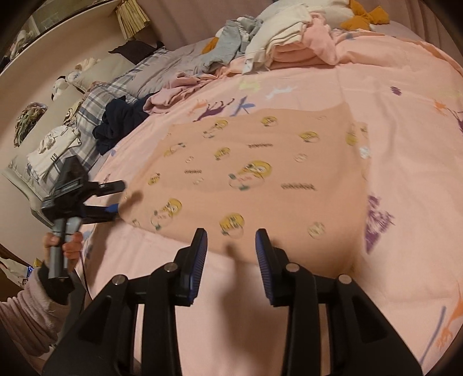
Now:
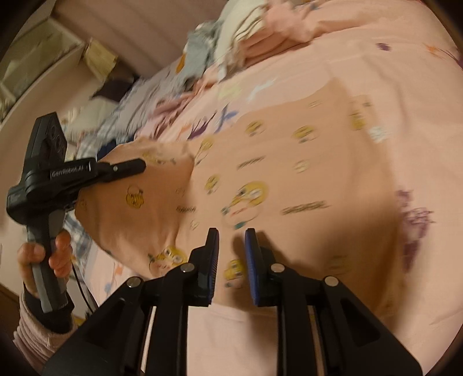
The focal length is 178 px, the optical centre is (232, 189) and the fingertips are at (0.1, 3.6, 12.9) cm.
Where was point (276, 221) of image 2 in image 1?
[275, 191]
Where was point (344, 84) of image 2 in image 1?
[351, 110]
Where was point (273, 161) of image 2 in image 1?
[280, 149]
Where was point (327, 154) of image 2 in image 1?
[322, 155]
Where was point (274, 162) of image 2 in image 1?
[280, 150]
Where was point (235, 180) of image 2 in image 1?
[244, 156]
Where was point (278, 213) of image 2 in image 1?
[278, 186]
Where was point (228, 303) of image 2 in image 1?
[218, 251]
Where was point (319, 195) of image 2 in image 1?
[310, 181]
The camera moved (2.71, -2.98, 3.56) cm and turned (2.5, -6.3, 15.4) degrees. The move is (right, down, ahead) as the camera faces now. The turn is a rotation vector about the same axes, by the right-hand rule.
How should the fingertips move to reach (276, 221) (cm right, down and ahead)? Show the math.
Match in image 1: (275, 191)
Lens distortion: small
Without the rotation = (275, 191) rotated by (-2.5, 6.3, -15.4) degrees = (296, 184)
Parallax in y = 184 − 221 = -37 px
Pixels from centre = 184 − 189 = -5 px
Depth = (focal length × move down − pixels from centre × move ahead) / parallax = (178 × (-2.98) − (-5) × 3.56) / (-37) = (-530.44 − (-17.8)) / (-37) = -512.64 / (-37) = 13.9 cm
Right of the camera ≈ 3.6 cm
Down from the camera ≈ 2.6 cm
Offset = (right, down, depth) − fingertips = (3.6, 2.6, 13.9) − (0.1, 3.6, 12.9) = (3.5, -1.0, 1.0) cm
Would closing now pinch that exact spot? maybe
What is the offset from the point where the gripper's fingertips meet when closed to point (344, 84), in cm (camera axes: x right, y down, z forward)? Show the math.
Match in image 1: (351, 110)
Lens distortion: too large to triangulate
Depth by eye ≈ 16.7 cm
Right of the camera ≈ 14.6 cm
Down from the camera ≈ -13.6 cm
Offset = (right, down, depth) − fingertips = (14.6, -13.6, 16.7) − (0.1, 3.6, 12.9) = (14.5, -17.2, 3.8) cm
Would closing now pinch that exact spot? no
